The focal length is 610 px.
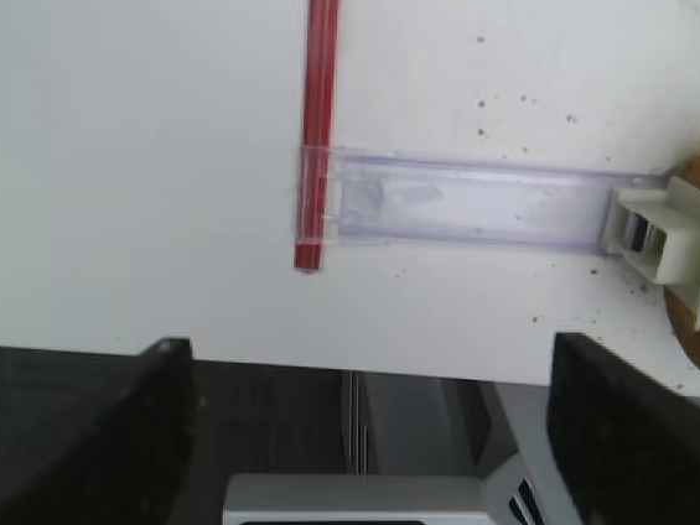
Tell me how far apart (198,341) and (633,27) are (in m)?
0.210

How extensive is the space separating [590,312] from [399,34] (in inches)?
5.53

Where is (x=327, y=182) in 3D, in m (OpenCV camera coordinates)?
(-0.009, -0.031, 0.236)

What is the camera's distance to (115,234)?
0.807 ft

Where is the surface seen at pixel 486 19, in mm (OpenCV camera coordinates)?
(48, -86, 212)

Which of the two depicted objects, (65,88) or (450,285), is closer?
(65,88)

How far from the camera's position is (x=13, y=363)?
1.106m

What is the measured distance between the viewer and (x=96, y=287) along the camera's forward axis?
0.837 feet

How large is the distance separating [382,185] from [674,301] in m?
0.115

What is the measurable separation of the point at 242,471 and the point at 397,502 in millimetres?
1050

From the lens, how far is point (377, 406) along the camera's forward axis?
27.97 inches

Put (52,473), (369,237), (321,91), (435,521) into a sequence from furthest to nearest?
(435,521) > (369,237) > (321,91) > (52,473)

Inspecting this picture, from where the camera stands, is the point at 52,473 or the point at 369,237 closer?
the point at 52,473

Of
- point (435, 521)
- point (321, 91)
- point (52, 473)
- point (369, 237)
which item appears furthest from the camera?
point (435, 521)

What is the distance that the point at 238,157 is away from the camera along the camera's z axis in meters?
0.233

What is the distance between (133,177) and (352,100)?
0.090m

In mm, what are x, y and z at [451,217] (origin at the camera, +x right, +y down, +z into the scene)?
(41, -18, 241)

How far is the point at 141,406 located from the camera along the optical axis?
9.6cm

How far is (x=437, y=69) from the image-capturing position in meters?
0.219

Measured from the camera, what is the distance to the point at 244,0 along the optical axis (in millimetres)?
211

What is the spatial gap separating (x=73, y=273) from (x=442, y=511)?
0.607 ft

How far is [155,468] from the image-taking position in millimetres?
102

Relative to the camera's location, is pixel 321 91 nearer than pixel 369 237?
Yes
